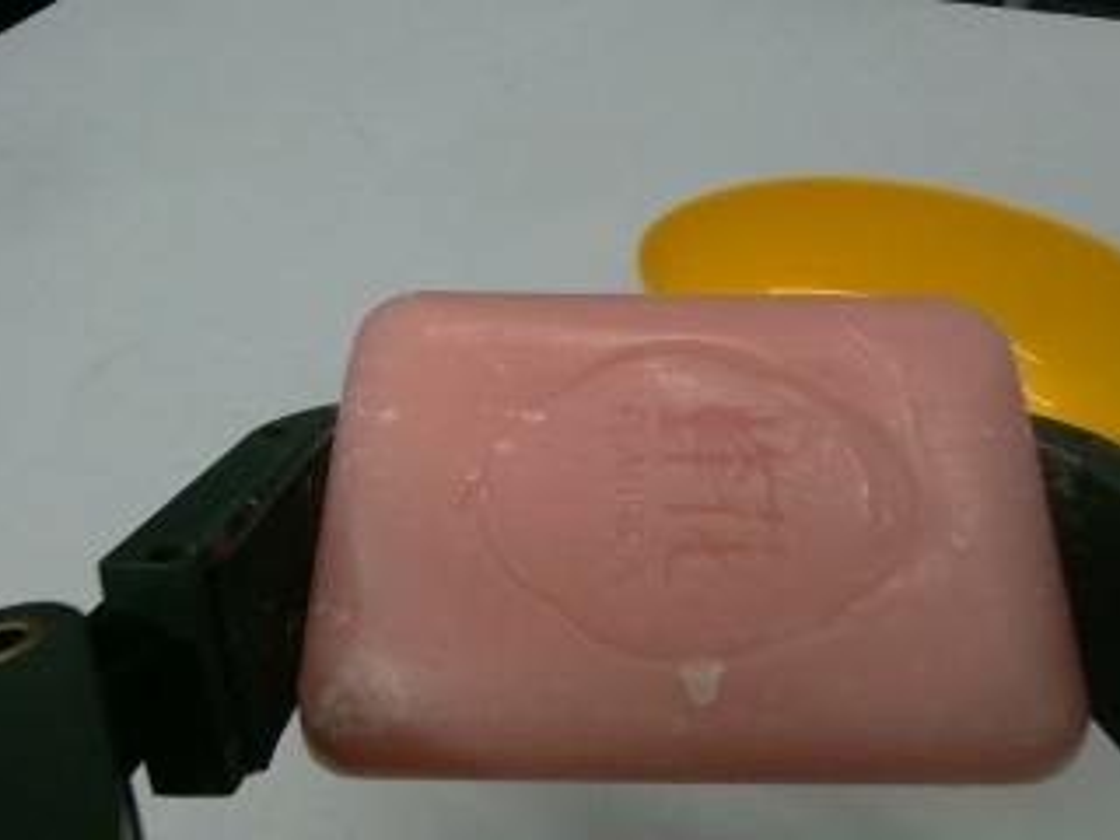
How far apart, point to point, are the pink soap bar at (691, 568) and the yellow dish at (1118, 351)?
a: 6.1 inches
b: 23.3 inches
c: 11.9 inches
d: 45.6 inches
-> a
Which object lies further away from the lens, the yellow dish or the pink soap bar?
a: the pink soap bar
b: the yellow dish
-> b
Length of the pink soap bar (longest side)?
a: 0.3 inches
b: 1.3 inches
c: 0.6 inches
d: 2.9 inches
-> d
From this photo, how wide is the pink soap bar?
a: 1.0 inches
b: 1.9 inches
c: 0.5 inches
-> b
